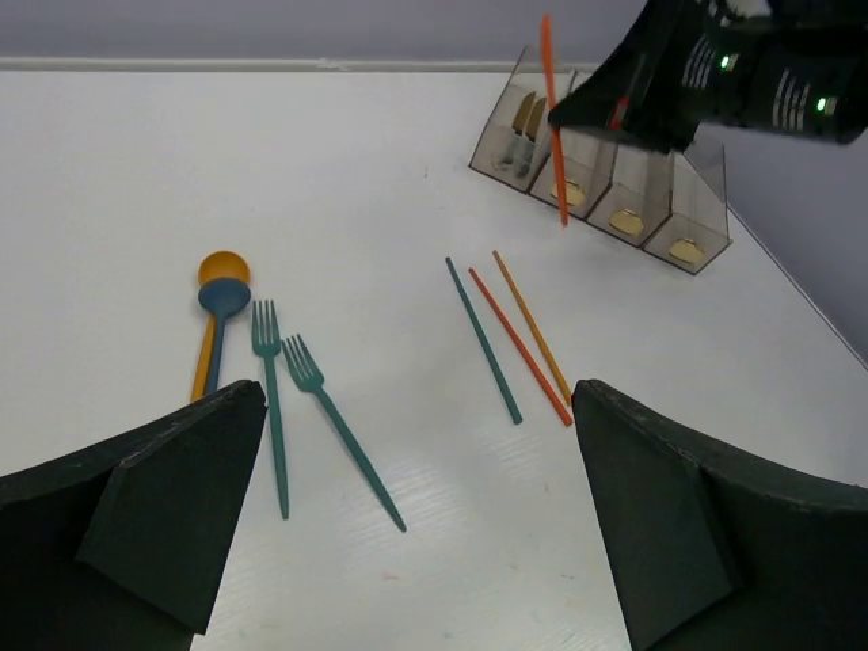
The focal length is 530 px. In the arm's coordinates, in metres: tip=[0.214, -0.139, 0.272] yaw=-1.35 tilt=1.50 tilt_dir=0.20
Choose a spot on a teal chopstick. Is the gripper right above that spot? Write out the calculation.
Teal chopstick: at (465, 299)
Spot straight below the gripper: (321, 572)
Offset right in the image ≈ 0.110 m
Offset up in the image ≈ 0.257 m
Image right, in the arm's axes = (cos(yaw), sin(yaw)) = (cos(-1.35), sin(-1.35)) = (0.219, -0.976)
Image up, in the arm's axes = (-sin(yaw), cos(yaw)) = (0.976, 0.219)
Move = offset right · image right + offset up · image up = 0.110 · (0.219, -0.976) + 0.257 · (0.976, 0.219) = (0.275, -0.051) m
Target = tip + move = (0.214, -0.139) + (0.275, -0.051) = (0.489, -0.190) m
Distance to move = √(0.275² + (-0.051)²) = 0.280 m
Lined up (within 0.02 m)? 0.280 ≥ 0.02, so no
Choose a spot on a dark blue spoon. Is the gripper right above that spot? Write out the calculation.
Dark blue spoon: at (224, 297)
Spot straight below the gripper: (321, 572)
Offset right in the image ≈ -0.107 m
Offset up in the image ≈ 0.201 m
Image right, in the arm's axes = (cos(yaw), sin(yaw)) = (cos(-1.35), sin(-1.35)) = (0.219, -0.976)
Image up, in the arm's axes = (-sin(yaw), cos(yaw)) = (0.976, 0.219)
Move = offset right · image right + offset up · image up = -0.107 · (0.219, -0.976) + 0.201 · (0.976, 0.219) = (0.173, 0.148) m
Target = tip + move = (0.214, -0.139) + (0.173, 0.148) = (0.387, 0.009) m
Distance to move = √(0.173² + 0.148²) = 0.228 m
Lined up (within 0.02 m)? 0.228 ≥ 0.02, so no
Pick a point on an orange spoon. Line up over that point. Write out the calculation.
Orange spoon: at (224, 263)
Spot straight below the gripper: (321, 572)
Offset right in the image ≈ -0.115 m
Offset up in the image ≈ 0.238 m
Image right, in the arm's axes = (cos(yaw), sin(yaw)) = (cos(-1.35), sin(-1.35)) = (0.219, -0.976)
Image up, in the arm's axes = (-sin(yaw), cos(yaw)) = (0.976, 0.219)
Move = offset right · image right + offset up · image up = -0.115 · (0.219, -0.976) + 0.238 · (0.976, 0.219) = (0.207, 0.164) m
Target = tip + move = (0.214, -0.139) + (0.207, 0.164) = (0.421, 0.025) m
Distance to move = √(0.207² + 0.164²) = 0.264 m
Lined up before moving (within 0.02 m)? 0.264 ≥ 0.02, so no
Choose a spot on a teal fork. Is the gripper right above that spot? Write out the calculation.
Teal fork: at (308, 379)
Spot straight below the gripper: (321, 572)
Offset right in the image ≈ -0.029 m
Offset up in the image ≈ 0.145 m
Image right, in the arm's axes = (cos(yaw), sin(yaw)) = (cos(-1.35), sin(-1.35)) = (0.219, -0.976)
Image up, in the arm's axes = (-sin(yaw), cos(yaw)) = (0.976, 0.219)
Move = offset right · image right + offset up · image up = -0.029 · (0.219, -0.976) + 0.145 · (0.976, 0.219) = (0.135, 0.060) m
Target = tip + move = (0.214, -0.139) + (0.135, 0.060) = (0.349, -0.079) m
Distance to move = √(0.135² + 0.060²) = 0.148 m
Lined up (within 0.02 m)? 0.148 ≥ 0.02, so no
